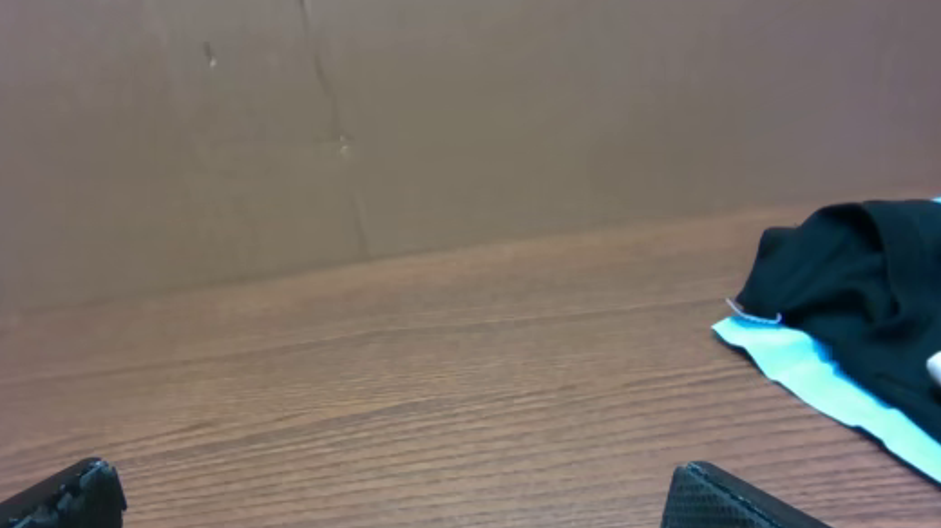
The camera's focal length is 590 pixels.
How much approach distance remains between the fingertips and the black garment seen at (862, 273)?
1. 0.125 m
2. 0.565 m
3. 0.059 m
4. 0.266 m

4

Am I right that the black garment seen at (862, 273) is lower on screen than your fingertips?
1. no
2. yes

1

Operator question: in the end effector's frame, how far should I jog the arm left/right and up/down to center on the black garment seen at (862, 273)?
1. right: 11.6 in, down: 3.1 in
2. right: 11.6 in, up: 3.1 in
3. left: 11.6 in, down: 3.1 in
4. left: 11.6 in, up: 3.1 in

1

